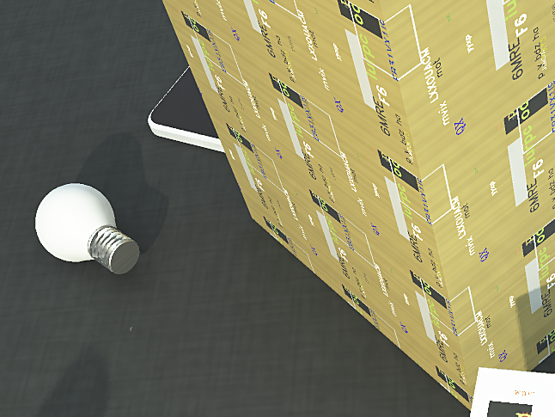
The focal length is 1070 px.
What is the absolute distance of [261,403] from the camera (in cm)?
41.5

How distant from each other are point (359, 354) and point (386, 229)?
88 millimetres

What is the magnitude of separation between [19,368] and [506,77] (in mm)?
260

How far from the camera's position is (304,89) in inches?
13.04

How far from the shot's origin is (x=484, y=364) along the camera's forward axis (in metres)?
0.370

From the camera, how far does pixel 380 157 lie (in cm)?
31.4

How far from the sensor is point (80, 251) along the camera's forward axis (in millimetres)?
471

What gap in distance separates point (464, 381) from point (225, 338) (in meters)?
0.110

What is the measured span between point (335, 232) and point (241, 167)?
0.226ft

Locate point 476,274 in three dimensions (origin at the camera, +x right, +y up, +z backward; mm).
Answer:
(63, -21, -339)

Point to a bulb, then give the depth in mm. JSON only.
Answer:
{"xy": [83, 229], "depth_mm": 467}

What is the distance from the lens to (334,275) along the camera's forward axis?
42.8 centimetres

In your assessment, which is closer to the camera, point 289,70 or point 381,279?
point 289,70

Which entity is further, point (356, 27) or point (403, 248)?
point (403, 248)

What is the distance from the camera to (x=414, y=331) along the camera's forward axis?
1.267ft

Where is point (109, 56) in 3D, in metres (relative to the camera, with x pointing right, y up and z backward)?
(-0.094, 0.085, -0.599)

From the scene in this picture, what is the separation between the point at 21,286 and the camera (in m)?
0.493
